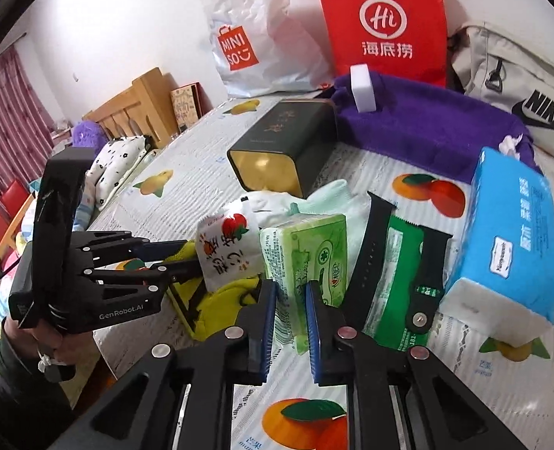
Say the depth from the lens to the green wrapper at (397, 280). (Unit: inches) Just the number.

6.1

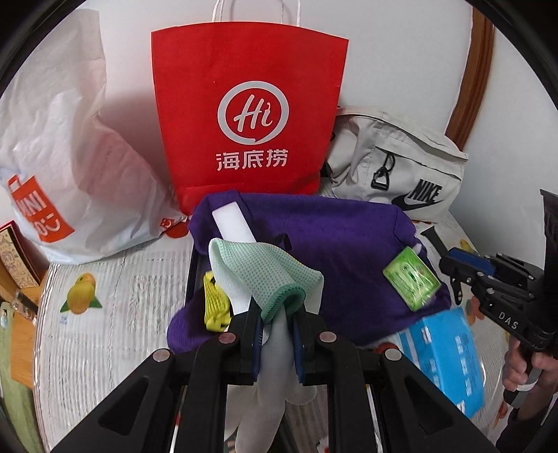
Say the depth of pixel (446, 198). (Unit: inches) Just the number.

13.2

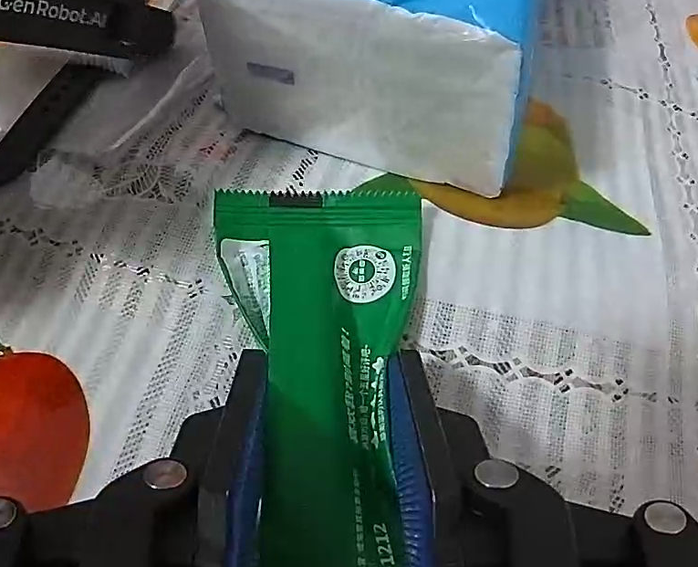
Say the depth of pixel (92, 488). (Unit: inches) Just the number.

4.5

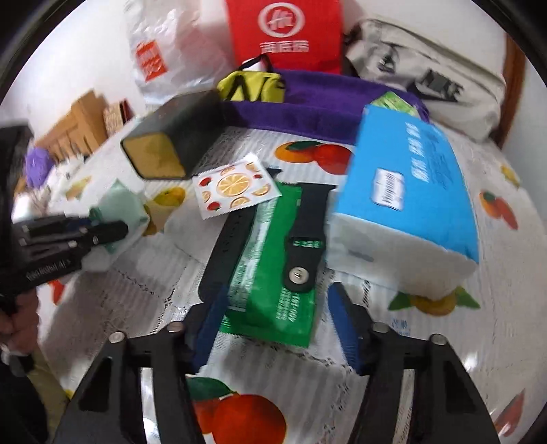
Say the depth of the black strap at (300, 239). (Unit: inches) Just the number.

5.5

